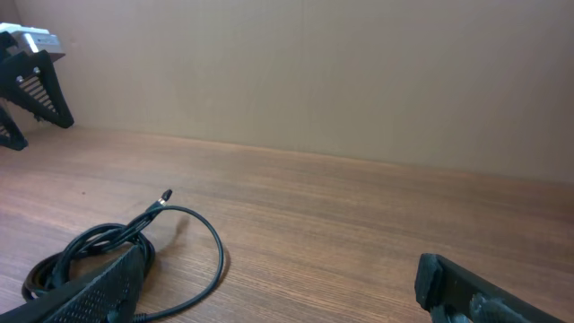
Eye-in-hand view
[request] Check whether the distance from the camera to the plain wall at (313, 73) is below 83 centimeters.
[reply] Yes.
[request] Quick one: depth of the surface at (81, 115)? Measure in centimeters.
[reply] 87.4 centimeters.
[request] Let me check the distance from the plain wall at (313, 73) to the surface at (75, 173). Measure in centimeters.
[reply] 52.7 centimeters.
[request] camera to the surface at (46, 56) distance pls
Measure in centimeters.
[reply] 30.2 centimeters.
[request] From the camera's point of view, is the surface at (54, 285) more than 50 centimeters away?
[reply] No.
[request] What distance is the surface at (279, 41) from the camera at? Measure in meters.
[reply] 0.586 meters.
